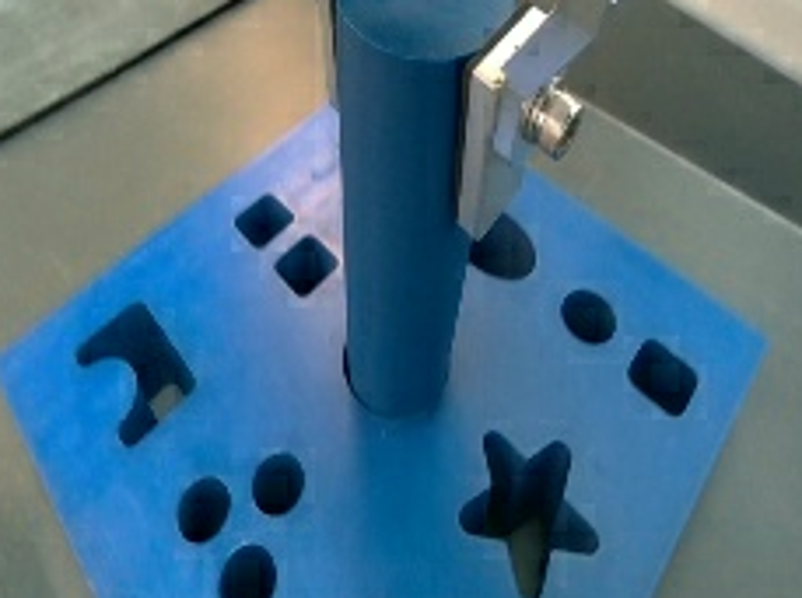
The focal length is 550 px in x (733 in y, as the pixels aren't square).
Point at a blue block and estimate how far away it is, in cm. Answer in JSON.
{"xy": [267, 533], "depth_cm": 18.3}
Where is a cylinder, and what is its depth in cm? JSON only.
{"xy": [415, 5], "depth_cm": 11.0}
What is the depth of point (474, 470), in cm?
19.3
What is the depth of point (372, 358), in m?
0.171
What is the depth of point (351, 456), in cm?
19.7
